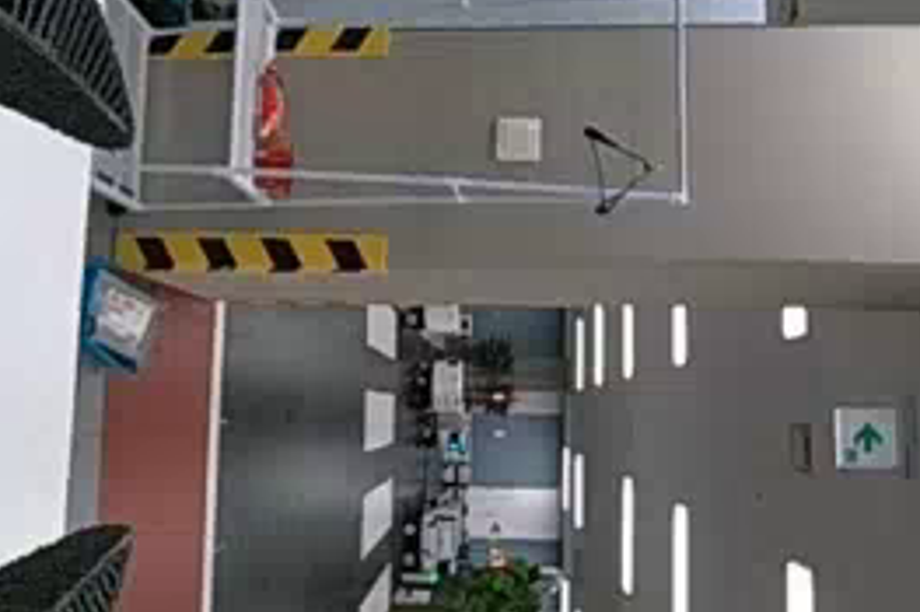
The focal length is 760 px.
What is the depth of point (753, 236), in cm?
203.2
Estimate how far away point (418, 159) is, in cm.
214.6
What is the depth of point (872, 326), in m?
3.168
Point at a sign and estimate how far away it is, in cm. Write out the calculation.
Location: (865, 424)
Edges: (867, 407), (867, 470)
Span in the image = 470 - 407 = 63 px
Actual span: about 23.7 cm
Distance = focal length * actual span / span in the image = 760 * 23.7 / 63 = 285.9 cm
